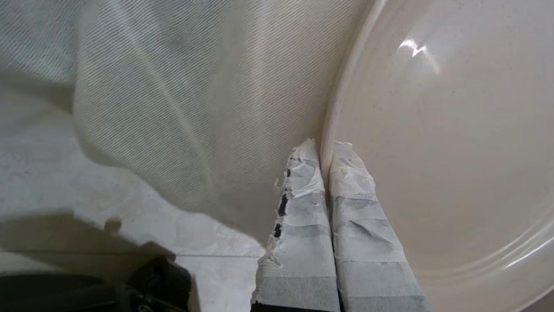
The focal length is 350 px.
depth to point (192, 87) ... 131 mm.
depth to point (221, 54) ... 126 mm.
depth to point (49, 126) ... 540 mm.
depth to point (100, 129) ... 138 mm.
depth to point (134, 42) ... 122 mm.
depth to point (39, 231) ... 591 mm.
